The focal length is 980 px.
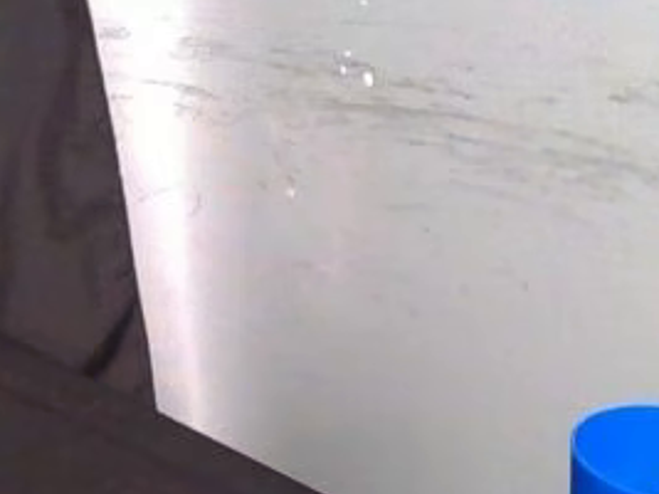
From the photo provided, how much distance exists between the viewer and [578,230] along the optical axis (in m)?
0.74

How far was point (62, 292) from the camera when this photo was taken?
0.94m

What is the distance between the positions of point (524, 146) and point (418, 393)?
0.25 m

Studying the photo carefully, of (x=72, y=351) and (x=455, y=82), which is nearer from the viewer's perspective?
(x=455, y=82)

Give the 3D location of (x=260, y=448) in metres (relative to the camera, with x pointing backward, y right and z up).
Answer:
(-1.060, -0.075, -0.221)

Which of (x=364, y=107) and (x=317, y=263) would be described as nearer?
(x=364, y=107)

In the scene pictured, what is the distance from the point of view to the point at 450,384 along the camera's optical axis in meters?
0.86

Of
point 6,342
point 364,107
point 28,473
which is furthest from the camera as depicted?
point 364,107

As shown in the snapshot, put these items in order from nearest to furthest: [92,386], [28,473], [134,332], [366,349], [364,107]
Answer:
[28,473], [92,386], [364,107], [366,349], [134,332]

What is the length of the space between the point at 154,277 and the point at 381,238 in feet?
1.12

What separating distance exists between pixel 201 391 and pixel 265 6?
44.2cm

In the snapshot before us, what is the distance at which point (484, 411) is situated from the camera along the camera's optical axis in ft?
2.75

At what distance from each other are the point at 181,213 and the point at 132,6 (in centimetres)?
21.5

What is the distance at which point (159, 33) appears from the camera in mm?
993

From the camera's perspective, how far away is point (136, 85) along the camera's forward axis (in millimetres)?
1030

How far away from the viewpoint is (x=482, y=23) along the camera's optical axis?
29.78 inches

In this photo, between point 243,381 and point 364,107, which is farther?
point 243,381

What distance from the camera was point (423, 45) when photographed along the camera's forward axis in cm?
79.4

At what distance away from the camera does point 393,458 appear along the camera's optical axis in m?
0.93

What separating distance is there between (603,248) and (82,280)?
18.96 inches

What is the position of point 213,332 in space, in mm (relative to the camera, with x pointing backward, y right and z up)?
(-1062, -127, -93)

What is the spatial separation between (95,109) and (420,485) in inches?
18.27

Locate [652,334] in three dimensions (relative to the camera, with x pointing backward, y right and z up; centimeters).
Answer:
(-72.3, 22.4, -6.4)
